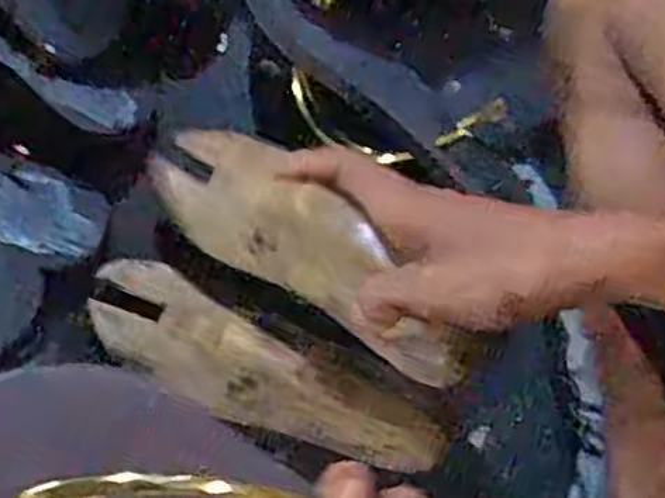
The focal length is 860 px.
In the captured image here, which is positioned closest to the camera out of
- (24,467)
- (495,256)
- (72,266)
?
(495,256)

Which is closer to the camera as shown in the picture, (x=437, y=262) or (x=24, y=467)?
(x=437, y=262)

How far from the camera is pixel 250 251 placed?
19.29 inches

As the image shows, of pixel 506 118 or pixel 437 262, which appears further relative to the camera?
pixel 506 118

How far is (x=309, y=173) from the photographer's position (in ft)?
1.476

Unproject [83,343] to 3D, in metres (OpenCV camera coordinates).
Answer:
(-0.156, 0.059, 0.535)

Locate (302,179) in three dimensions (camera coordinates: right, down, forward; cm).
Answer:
(-1.6, -3.7, 45.2)

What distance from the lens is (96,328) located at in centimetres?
53.9

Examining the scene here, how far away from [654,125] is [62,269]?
0.362 m

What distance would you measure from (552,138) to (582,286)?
198 mm

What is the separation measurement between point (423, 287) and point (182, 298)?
204 millimetres

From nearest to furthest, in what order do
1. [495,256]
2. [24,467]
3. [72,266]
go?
1. [495,256]
2. [24,467]
3. [72,266]

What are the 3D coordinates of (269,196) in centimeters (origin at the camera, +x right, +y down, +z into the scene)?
(-3.4, -2.8, 46.4)

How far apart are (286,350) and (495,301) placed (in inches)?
5.74

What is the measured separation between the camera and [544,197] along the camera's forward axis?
57.2 centimetres

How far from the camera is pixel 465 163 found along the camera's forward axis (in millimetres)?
582

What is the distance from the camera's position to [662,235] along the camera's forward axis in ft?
1.257

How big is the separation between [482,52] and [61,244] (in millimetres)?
304

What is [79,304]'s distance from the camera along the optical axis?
544mm

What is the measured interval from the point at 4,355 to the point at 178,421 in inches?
4.49

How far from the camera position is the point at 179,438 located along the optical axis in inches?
20.58

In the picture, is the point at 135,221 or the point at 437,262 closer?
the point at 437,262

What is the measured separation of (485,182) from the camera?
58.1 cm
